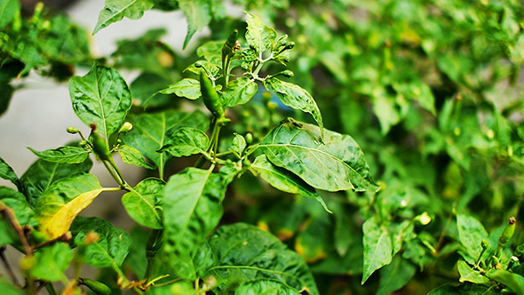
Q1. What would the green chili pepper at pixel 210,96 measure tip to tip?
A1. 2.6 cm

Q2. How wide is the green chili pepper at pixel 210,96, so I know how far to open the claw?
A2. 0.8 cm

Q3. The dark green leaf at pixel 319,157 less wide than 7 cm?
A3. yes

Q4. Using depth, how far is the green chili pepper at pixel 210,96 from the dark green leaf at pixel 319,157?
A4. 7.1 cm

